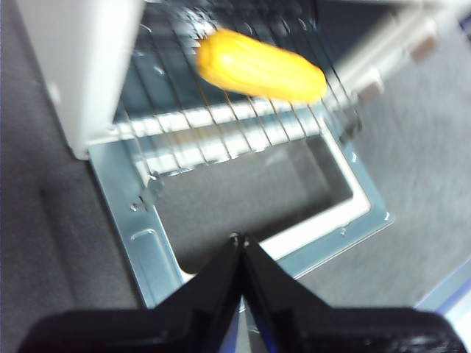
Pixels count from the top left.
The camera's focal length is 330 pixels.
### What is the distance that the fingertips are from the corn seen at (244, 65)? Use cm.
18.0 cm

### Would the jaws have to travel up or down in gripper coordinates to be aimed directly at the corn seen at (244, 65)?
up

